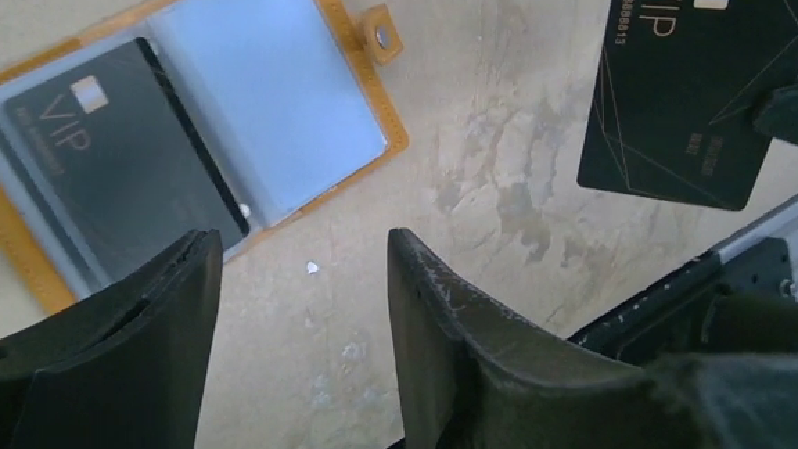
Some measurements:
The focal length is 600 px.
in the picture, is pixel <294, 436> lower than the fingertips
Yes.

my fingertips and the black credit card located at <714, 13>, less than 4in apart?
no

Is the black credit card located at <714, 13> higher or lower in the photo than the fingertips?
In the photo, the black credit card located at <714, 13> appears higher than the fingertips.

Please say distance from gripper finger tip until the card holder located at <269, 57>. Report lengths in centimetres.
Close to 10.6cm.

